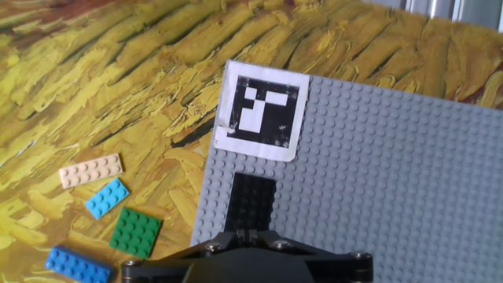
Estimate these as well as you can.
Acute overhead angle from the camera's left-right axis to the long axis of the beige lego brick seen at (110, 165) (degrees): 16
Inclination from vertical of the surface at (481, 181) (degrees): 89
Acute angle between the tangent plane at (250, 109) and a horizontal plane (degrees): 1
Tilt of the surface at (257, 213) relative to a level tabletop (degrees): 1
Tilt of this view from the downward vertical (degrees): 2
